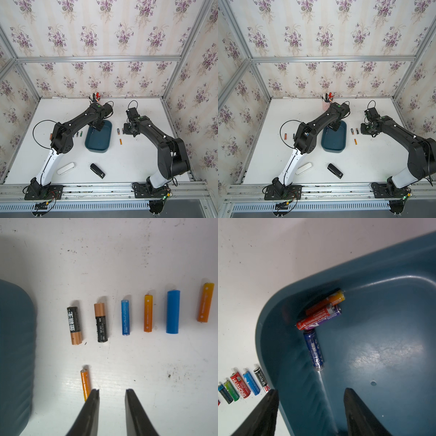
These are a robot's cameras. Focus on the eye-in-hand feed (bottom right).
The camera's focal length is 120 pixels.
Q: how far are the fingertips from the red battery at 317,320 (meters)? roughly 0.065 meters
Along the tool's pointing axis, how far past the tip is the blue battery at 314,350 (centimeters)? roughly 5.6 centimeters
